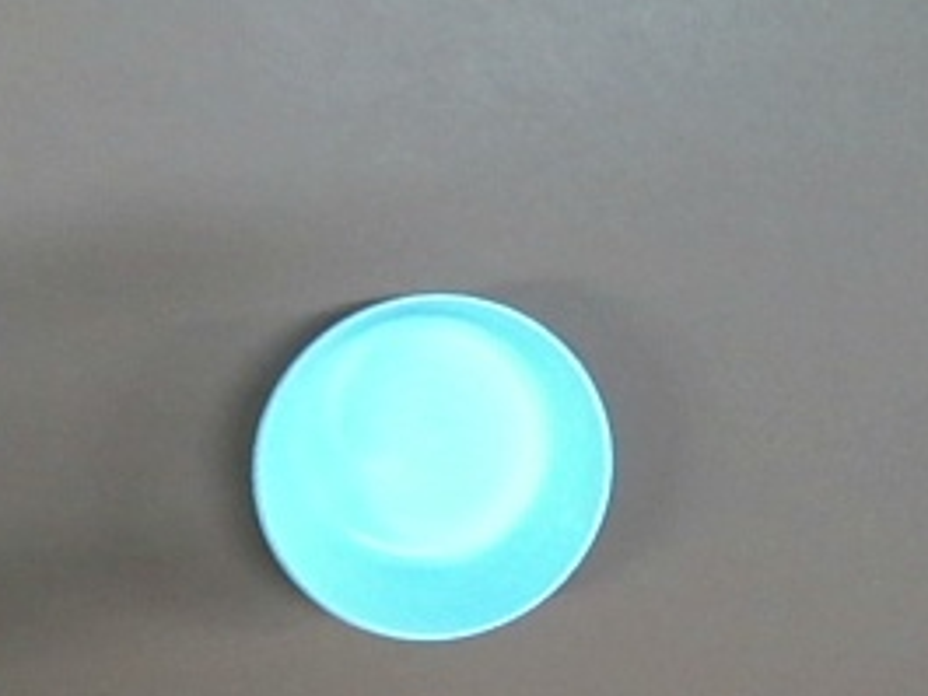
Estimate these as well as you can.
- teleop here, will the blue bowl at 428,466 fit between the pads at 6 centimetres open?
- Nope
